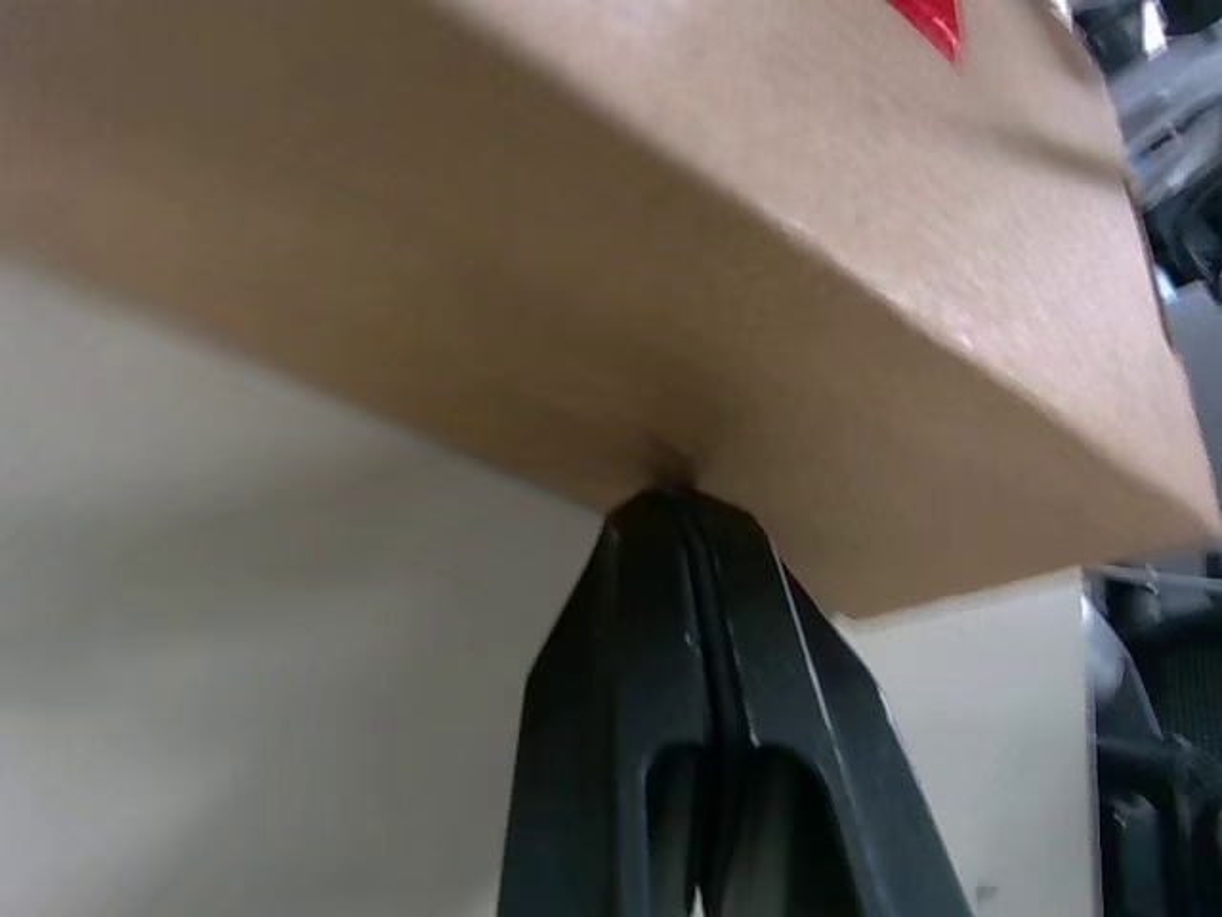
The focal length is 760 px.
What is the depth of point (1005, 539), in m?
0.089
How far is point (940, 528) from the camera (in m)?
0.089
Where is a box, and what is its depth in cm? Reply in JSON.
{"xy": [795, 262], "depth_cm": 5.6}
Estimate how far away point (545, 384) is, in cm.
7.7
